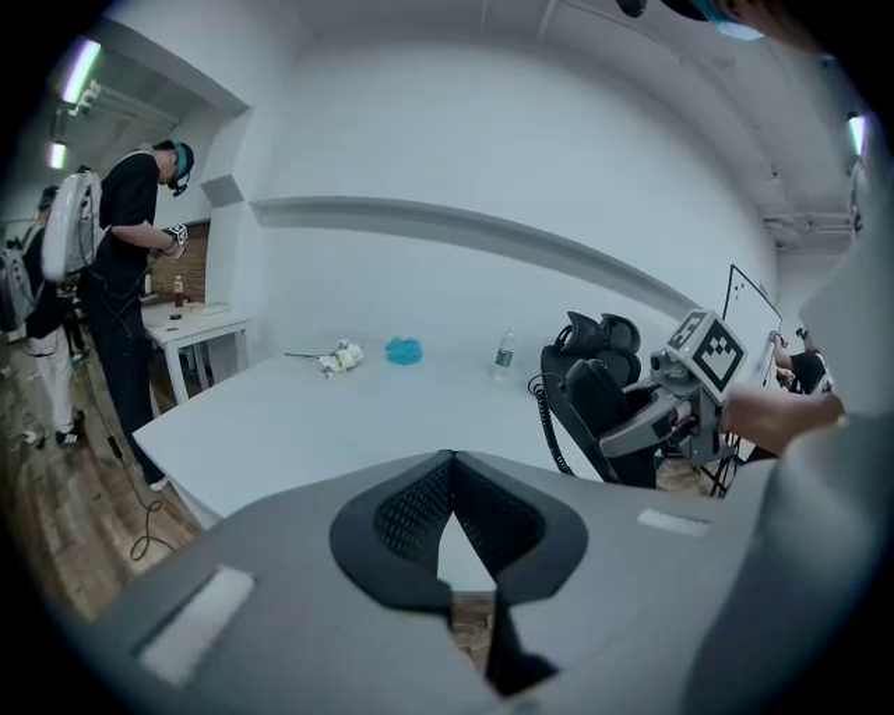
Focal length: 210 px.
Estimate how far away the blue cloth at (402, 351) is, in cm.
89.4
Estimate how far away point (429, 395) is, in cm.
63.1
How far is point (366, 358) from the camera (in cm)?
80.7
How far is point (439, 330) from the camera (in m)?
1.171
